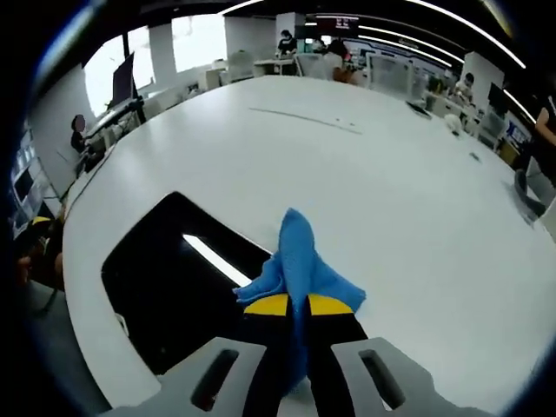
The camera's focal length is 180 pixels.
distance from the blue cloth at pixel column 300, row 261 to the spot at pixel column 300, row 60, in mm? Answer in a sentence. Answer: Measured in 3D, the distance from the blue cloth at pixel column 300, row 261 to the spot at pixel column 300, row 60 is 2211 millimetres.
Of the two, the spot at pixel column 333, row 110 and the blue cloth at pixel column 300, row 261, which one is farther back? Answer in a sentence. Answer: Measured from the camera, the farther of the spot at pixel column 333, row 110 and the blue cloth at pixel column 300, row 261 is the spot at pixel column 333, row 110.
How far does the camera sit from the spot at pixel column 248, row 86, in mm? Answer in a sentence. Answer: The spot at pixel column 248, row 86 has a depth from the camera of 669 millimetres.
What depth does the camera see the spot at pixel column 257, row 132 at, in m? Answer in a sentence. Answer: The camera sees the spot at pixel column 257, row 132 at a depth of 0.313 metres.
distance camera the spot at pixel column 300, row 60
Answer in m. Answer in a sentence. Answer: Looking through the camera, the spot at pixel column 300, row 60 is about 1.508 metres away.
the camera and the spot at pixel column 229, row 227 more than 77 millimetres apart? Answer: yes
